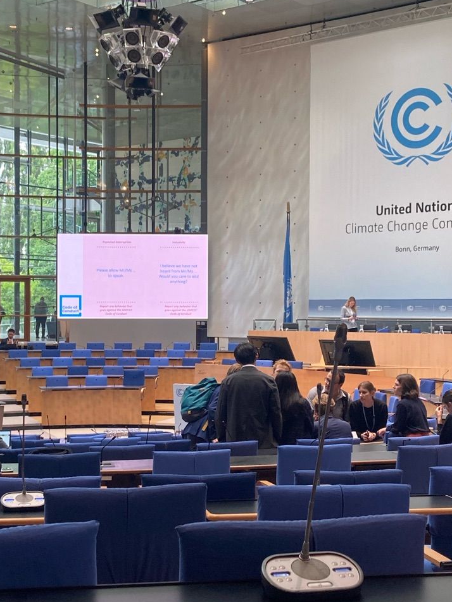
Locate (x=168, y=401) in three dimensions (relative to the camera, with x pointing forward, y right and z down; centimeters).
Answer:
(1633, -102, 177)

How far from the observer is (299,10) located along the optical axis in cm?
2053

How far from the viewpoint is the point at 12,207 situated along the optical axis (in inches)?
979

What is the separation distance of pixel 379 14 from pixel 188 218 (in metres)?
7.01

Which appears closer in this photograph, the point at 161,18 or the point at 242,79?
the point at 161,18

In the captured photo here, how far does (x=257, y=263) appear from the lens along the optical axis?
72.5ft

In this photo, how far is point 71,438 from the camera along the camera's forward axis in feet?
34.2

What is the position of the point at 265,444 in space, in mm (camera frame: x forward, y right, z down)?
(7024, 295, 1081)

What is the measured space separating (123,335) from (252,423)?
1573 cm

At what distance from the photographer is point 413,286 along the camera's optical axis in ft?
62.1

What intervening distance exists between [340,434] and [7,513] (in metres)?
3.62

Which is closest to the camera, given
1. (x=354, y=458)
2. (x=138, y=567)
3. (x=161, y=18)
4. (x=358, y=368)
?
(x=138, y=567)

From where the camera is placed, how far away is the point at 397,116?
1932 cm

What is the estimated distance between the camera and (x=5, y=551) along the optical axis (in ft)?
7.70

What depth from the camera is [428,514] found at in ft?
13.1

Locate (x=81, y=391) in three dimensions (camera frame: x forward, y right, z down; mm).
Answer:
(13734, -2124, 1329)

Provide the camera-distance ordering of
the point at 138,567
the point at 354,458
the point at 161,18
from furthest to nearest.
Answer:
the point at 161,18, the point at 354,458, the point at 138,567

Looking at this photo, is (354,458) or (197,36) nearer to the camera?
(354,458)

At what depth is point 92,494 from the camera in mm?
3411

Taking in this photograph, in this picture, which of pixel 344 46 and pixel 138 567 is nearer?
pixel 138 567

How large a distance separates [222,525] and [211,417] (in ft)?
17.4

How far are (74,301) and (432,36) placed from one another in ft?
30.5

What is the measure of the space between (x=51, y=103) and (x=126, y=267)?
22.3ft
